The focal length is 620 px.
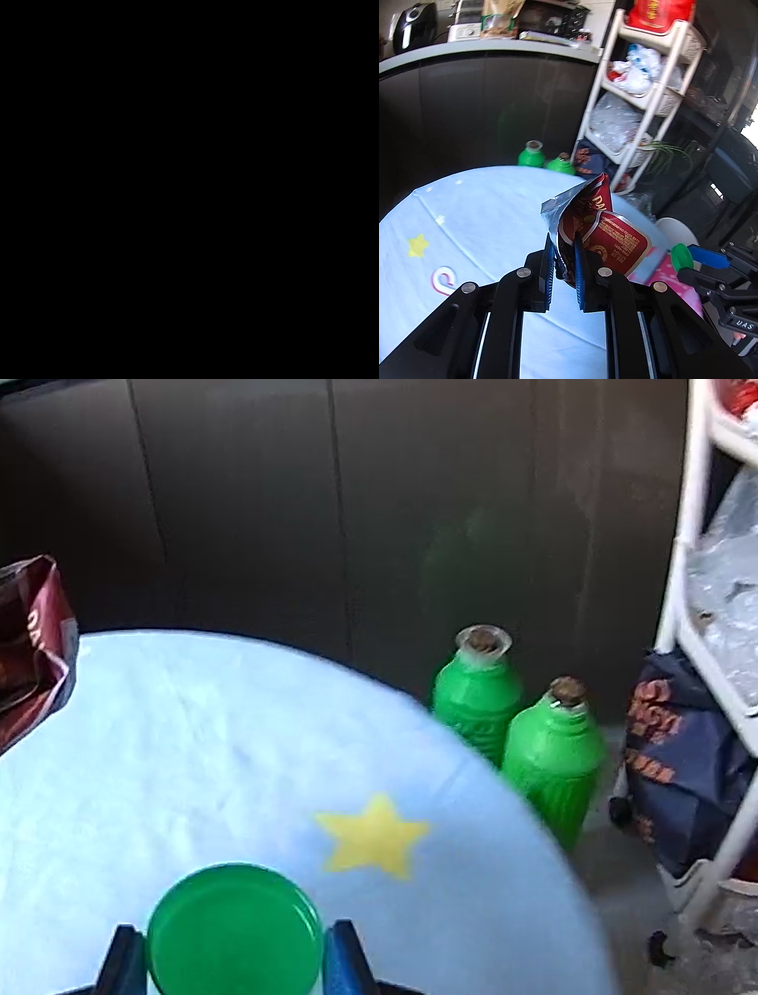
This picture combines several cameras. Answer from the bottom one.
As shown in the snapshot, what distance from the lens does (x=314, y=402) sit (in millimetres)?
865

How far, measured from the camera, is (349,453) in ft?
3.00

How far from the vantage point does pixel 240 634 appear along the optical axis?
1086 mm

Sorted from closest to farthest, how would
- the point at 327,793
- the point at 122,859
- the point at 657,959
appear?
the point at 122,859 → the point at 327,793 → the point at 657,959

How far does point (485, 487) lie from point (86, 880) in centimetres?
86.3

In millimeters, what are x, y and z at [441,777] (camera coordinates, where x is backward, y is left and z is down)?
(-294, -30, 42)

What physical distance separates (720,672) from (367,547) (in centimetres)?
57.3

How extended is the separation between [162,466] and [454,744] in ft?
2.63

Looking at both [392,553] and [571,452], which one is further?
[392,553]

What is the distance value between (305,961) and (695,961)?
0.78 meters

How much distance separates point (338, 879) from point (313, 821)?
35mm

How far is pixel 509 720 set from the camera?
2.744 feet

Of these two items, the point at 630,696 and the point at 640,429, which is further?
the point at 630,696

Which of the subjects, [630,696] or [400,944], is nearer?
[400,944]

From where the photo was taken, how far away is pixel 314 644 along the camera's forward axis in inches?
43.44

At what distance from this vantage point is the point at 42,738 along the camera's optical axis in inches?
12.60

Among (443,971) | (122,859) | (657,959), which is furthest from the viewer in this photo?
(657,959)

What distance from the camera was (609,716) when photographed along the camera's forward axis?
1.19 m

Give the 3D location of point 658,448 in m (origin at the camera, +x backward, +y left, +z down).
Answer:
(-0.890, -0.470, -0.394)

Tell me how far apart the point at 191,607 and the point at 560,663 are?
0.67m

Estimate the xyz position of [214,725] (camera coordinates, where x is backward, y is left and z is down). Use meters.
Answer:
(-0.326, 0.088, 0.020)

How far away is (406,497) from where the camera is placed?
3.124 ft

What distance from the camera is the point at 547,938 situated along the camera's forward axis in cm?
21.9
